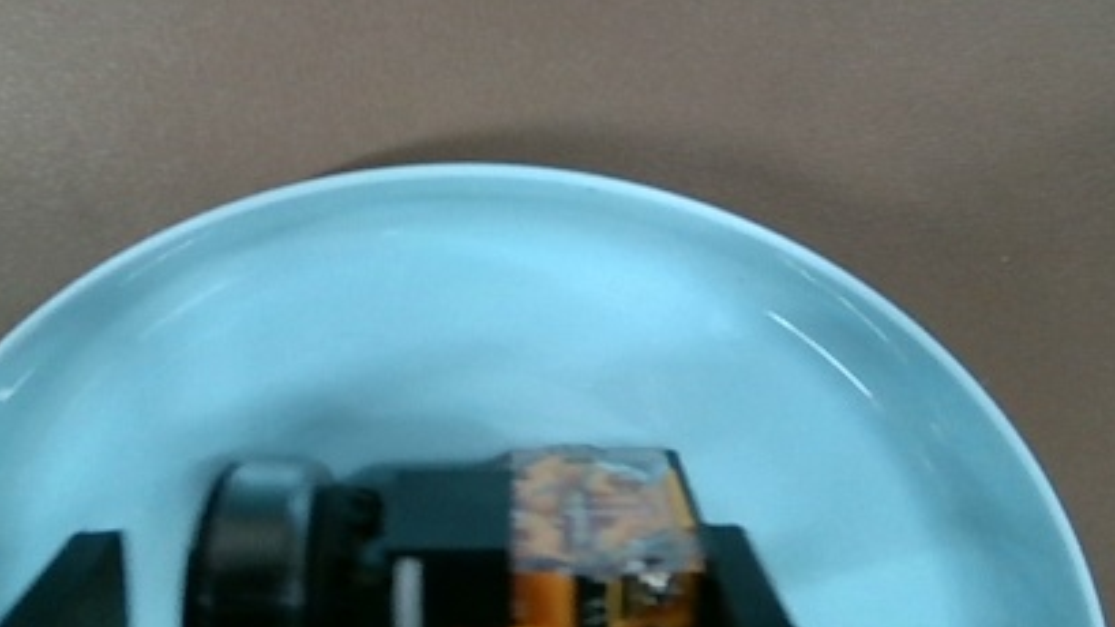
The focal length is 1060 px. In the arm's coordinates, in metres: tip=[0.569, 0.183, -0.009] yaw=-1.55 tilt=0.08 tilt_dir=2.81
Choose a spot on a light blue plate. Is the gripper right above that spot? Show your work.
Light blue plate: pixel (500, 314)
Spot straight below the gripper: (413, 558)
Offset right in the image: about 0.014 m
Offset up in the image: about 0.040 m
Image right, in the arm's axes = (cos(yaw), sin(yaw)) = (cos(-1.55), sin(-1.55)) = (0.021, -1.000)
Image up, in the arm's axes = (-sin(yaw), cos(yaw)) = (1.000, 0.021)
Move = offset right * image right + offset up * image up = 0.014 * (0.021, -1.000) + 0.040 * (1.000, 0.021) = (0.040, -0.013) m
Goal = tip + move = (0.569, 0.183) + (0.040, -0.013) = (0.609, 0.170) m
Distance to move = sqrt(0.040^2 + (-0.013)^2) = 0.042 m
Lined up (within 0.02 m)? 0.042 >= 0.02, so no
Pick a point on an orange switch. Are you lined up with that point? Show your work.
Orange switch: pixel (472, 612)
Spot straight below the gripper: (413, 558)
Offset right in the image: about 0.010 m
Offset up in the image: about 0.012 m (measured in the arm's xy plane; from this camera angle, the point appears below the landing spot)
Image right, in the arm's axes = (cos(yaw), sin(yaw)) = (cos(-1.55), sin(-1.55)) = (0.021, -1.000)
Image up, in the arm's axes = (-sin(yaw), cos(yaw)) = (1.000, 0.021)
Move = offset right * image right + offset up * image up = 0.010 * (0.021, -1.000) + 0.012 * (1.000, 0.021) = (0.012, -0.010) m
Goal = tip + move = (0.569, 0.183) + (0.012, -0.010) = (0.581, 0.173) m
Distance to move = sqrt(0.012^2 + (-0.010)^2) = 0.016 m
Lined up (within 0.02 m)? 0.016 < 0.02, so yes
